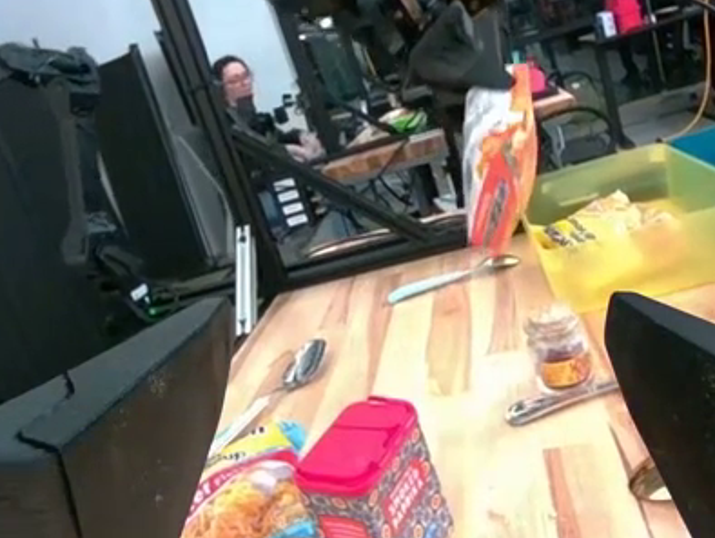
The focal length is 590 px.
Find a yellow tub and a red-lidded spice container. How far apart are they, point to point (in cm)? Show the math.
Yellow tub: pixel (674, 257), depth ~ 48.9 cm
Red-lidded spice container: pixel (367, 478), depth ~ 27.7 cm
Gap across the image ~ 26.9 cm
Depth gap = 48.9 - 27.7 = 21.2 cm
Straight-line distance = sqrt(gap across the image**2 + depth gap**2) = sqrt(26.9**2 + 21.2**2) = 34.2 cm
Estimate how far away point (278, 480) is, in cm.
34.7
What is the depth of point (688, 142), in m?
0.68
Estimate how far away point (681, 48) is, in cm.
382.8
